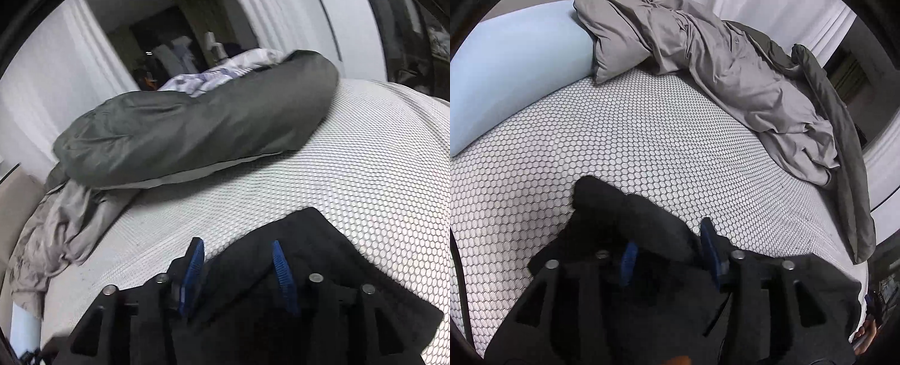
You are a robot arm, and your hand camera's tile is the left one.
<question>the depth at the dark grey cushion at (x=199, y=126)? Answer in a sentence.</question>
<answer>Seen from the camera, the dark grey cushion at (x=199, y=126) lies at a depth of 351 millimeters.</answer>
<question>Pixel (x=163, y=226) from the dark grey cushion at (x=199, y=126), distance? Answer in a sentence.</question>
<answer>Measured in 3D, the distance from pixel (x=163, y=226) to the dark grey cushion at (x=199, y=126) is 241 millimeters.</answer>
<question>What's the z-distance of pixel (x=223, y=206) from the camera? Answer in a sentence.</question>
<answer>The camera is separated from pixel (x=223, y=206) by 369 millimeters.</answer>
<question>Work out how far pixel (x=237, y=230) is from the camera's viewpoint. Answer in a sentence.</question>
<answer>Pixel (x=237, y=230) lies at roughly 312 millimeters from the camera.</answer>
